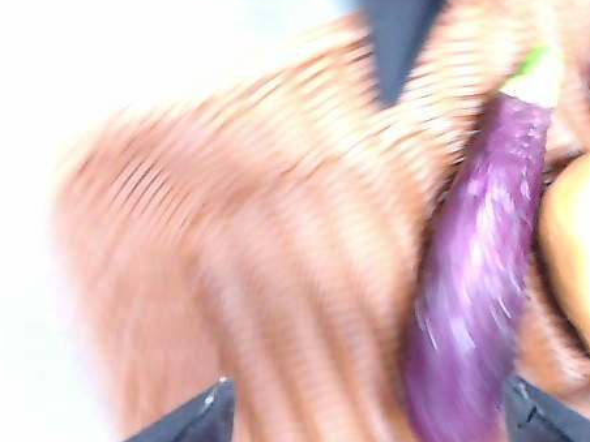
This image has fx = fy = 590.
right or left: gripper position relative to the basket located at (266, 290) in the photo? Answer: right
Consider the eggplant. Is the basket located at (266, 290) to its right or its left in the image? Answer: left
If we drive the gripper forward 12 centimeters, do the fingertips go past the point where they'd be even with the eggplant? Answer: yes
